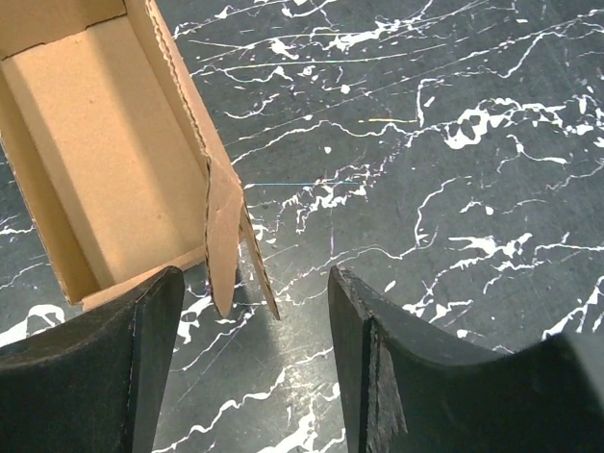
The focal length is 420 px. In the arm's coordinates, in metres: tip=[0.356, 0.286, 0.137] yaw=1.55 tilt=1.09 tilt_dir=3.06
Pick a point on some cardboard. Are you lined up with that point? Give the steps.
Cardboard: pixel (128, 179)
Spot straight below the gripper: (236, 293)
Gap right in the image ≈ -0.071 m
Gap up in the image ≈ 0.072 m
Image right, in the arm's axes = (cos(yaw), sin(yaw)) = (cos(1.55), sin(1.55)) = (0.021, 1.000)
Image up, in the arm's axes = (-sin(yaw), cos(yaw)) = (-1.000, 0.021)
Move = gap right × image right + gap up × image up = -0.071 × (0.021, 1.000) + 0.072 × (-1.000, 0.021) = (-0.073, -0.069) m
New position = tip + move = (0.356, 0.286) + (-0.073, -0.069) = (0.283, 0.217) m
Length of the move = √((-0.073)² + (-0.069)²) = 0.100 m
Lined up (within 0.02 m)? 0.100 ≥ 0.02, so no
